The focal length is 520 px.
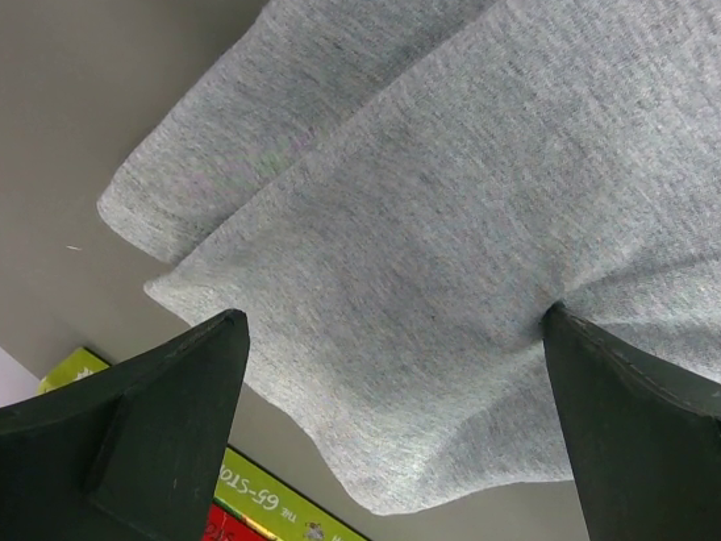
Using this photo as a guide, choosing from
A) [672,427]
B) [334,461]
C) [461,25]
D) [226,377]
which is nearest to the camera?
[672,427]

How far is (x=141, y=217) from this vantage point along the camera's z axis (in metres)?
0.174

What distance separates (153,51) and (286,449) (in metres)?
0.172

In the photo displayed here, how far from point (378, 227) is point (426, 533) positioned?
0.544ft

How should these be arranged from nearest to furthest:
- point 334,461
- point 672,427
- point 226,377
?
point 672,427 → point 226,377 → point 334,461

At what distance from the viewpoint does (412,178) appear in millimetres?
130

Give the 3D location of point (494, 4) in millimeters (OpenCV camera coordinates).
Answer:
(28, -56, 104)

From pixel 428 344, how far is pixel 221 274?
0.238ft

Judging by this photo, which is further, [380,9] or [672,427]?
[380,9]

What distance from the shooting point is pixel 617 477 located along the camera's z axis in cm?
9.7

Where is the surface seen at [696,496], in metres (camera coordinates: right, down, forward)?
(0.048, 0.032, 0.071)

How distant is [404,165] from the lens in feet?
0.425

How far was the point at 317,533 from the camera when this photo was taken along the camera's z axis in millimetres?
247

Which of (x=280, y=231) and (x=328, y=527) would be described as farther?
(x=328, y=527)

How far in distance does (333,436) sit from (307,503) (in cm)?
7.7

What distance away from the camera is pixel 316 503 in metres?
0.255

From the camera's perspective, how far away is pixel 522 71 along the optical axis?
10.7cm

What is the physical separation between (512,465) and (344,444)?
62 mm

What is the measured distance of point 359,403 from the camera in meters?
0.180

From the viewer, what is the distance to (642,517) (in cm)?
8.8

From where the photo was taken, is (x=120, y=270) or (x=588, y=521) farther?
(x=120, y=270)

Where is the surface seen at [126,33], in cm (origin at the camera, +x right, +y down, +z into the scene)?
(-6.6, -6.7, 14.6)

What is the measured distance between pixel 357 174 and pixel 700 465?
98 mm
